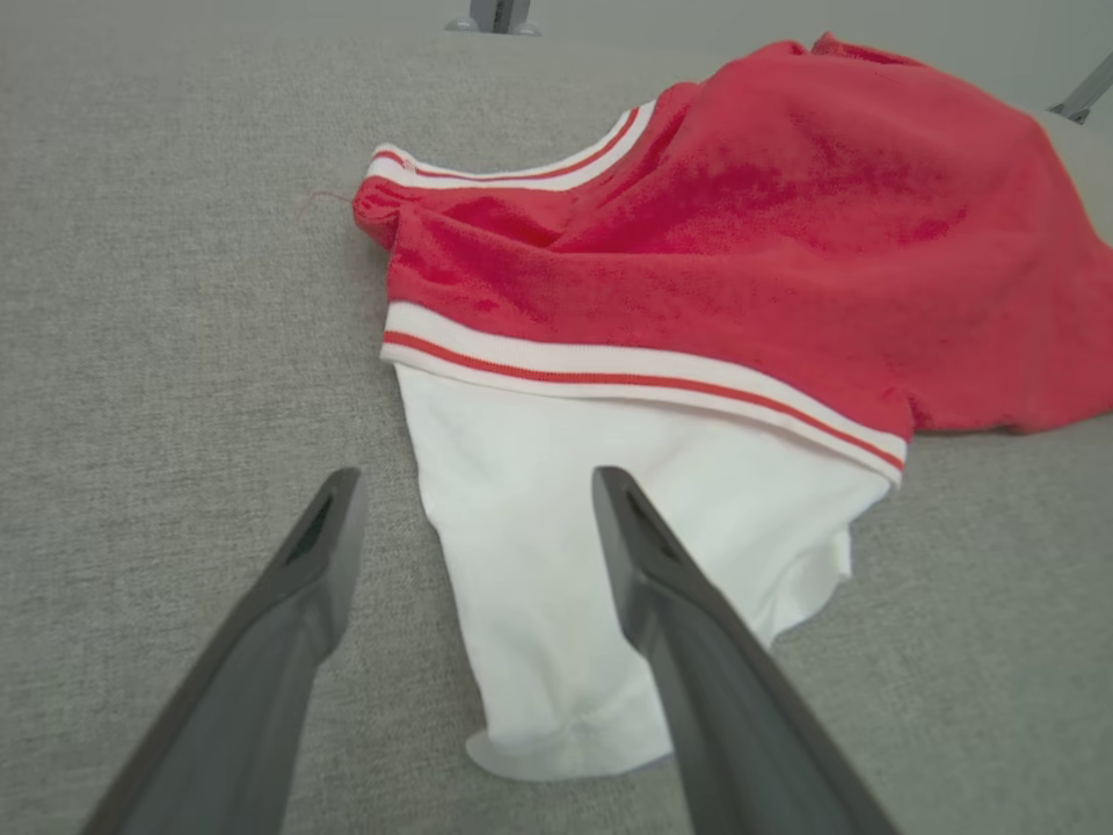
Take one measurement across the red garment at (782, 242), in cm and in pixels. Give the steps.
Actual span ≈ 12.6 cm
Edge pixels: (735, 60), (836, 446)
Apparent span = √((836 - 735)² + (446 - 60)²) = 399 px
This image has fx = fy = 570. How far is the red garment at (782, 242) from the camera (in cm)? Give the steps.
Distance = focal length · actual span / apparent span = 570 · 12.6 / 399 = 18.0 cm
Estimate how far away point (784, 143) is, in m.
0.18
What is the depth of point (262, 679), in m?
0.07
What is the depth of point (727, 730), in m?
0.06
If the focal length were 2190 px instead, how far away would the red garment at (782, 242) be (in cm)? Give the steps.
Distance = focal length · actual span / apparent span = 2190 · 12.6 / 399 = 69.2 cm
